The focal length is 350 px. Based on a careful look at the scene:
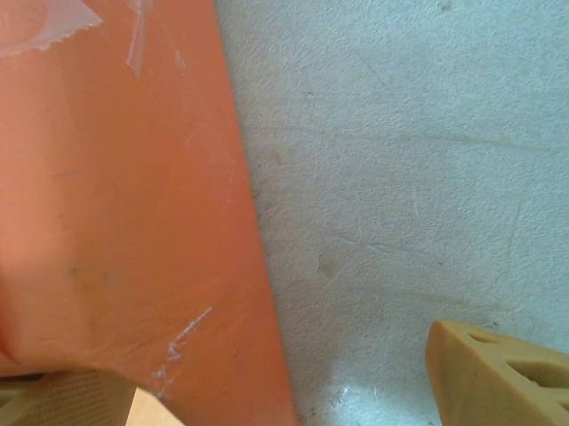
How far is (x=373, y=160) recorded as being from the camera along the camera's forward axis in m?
0.10

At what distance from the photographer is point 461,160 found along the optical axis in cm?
9.4

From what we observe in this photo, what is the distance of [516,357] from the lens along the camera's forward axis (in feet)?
0.23

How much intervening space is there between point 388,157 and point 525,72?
0.130ft

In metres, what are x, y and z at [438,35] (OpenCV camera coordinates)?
(0.042, -0.047, 0.094)

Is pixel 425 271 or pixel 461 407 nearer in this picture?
pixel 461 407

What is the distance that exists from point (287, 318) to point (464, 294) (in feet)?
0.17

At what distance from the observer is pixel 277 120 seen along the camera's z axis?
0.11 meters

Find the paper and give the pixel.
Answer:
(116, 204)

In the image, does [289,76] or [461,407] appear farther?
[289,76]

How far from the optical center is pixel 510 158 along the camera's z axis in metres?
0.09

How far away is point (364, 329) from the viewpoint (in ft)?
0.34

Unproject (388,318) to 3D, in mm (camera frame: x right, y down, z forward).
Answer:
(31, 31, 101)

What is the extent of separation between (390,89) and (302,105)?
2.5 centimetres

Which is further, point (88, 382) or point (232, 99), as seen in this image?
point (232, 99)

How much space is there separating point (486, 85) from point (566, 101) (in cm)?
1.9

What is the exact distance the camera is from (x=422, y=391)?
0.10 meters

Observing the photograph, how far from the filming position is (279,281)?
0.11 meters
